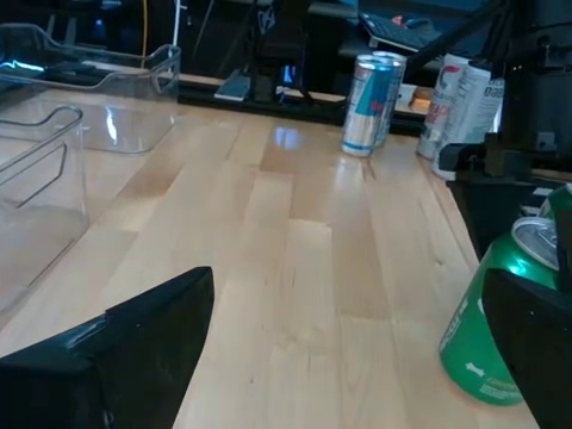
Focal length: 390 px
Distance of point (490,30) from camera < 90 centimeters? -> Yes.
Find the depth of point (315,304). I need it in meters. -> 0.328 meters.
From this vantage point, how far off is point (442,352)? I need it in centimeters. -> 28.6 centimeters.
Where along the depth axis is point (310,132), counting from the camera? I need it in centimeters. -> 64.5 centimeters.
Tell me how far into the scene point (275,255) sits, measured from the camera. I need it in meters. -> 0.374 meters.
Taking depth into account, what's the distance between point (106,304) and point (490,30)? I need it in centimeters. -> 66.8 centimeters.
